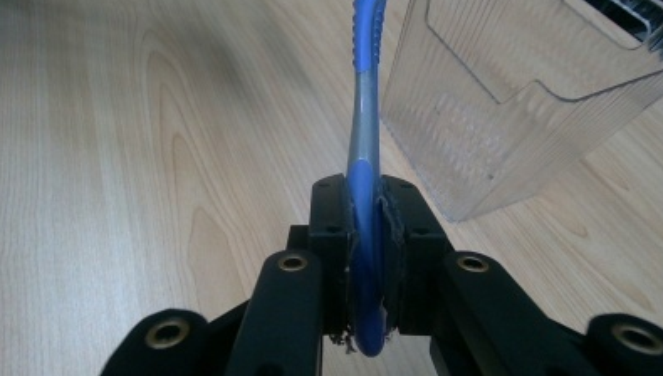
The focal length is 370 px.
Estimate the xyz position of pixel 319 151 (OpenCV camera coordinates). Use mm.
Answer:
(-8, -24, 244)

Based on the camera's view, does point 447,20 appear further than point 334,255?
Yes

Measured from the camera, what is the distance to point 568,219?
0.242 m

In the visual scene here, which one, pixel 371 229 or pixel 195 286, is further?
pixel 195 286

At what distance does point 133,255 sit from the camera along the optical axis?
18.7 cm

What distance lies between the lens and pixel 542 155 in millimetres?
176

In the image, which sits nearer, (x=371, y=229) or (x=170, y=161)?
(x=371, y=229)

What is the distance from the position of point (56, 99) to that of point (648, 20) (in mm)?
342

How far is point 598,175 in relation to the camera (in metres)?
0.270

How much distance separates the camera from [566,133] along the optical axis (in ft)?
0.536

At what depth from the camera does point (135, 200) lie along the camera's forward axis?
8.04 inches

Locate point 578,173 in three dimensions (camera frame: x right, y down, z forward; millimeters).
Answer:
(179, -10, 267)

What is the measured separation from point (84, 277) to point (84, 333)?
28mm

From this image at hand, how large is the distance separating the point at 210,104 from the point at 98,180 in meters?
0.087

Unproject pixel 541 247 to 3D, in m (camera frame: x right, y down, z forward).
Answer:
(0.129, 0.037, 0.226)

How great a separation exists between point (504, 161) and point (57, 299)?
22.3 centimetres

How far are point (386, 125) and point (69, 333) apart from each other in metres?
0.219

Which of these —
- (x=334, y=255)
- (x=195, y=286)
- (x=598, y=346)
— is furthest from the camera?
(x=195, y=286)

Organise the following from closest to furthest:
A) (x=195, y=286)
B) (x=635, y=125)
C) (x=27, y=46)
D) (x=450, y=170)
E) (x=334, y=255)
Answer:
(x=334, y=255) < (x=195, y=286) < (x=450, y=170) < (x=27, y=46) < (x=635, y=125)

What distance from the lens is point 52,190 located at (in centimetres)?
20.1

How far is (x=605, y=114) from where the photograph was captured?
0.163m

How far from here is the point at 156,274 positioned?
0.183 metres
